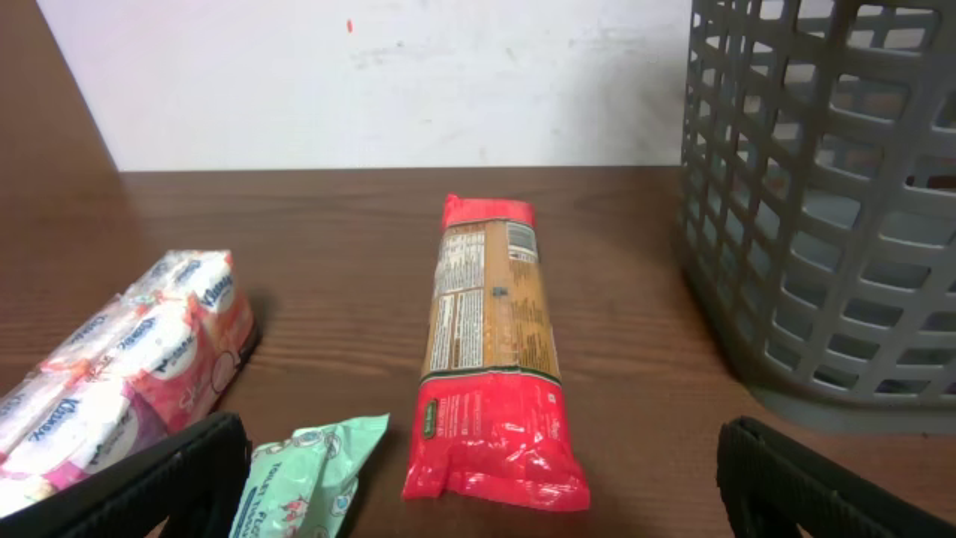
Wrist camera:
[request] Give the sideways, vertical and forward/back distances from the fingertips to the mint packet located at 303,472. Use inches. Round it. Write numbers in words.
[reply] Left by three inches, then down by four inches, then forward by three inches
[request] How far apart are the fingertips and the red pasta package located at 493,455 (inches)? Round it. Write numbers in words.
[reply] Six inches
